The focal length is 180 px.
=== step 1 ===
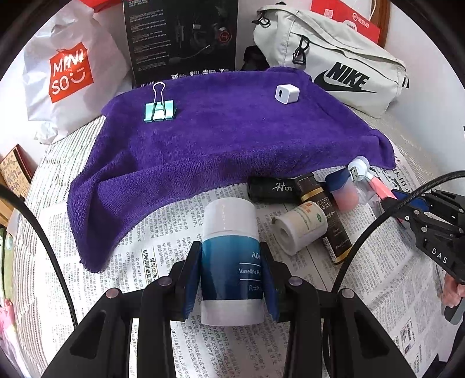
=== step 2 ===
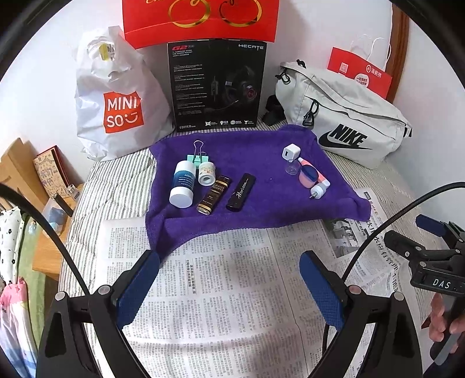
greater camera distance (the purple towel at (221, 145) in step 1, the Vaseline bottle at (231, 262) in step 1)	the purple towel
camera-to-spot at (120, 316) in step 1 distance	1.9 in
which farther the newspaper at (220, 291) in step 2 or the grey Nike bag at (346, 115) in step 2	the grey Nike bag
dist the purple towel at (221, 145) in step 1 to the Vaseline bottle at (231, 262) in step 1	5.1 in
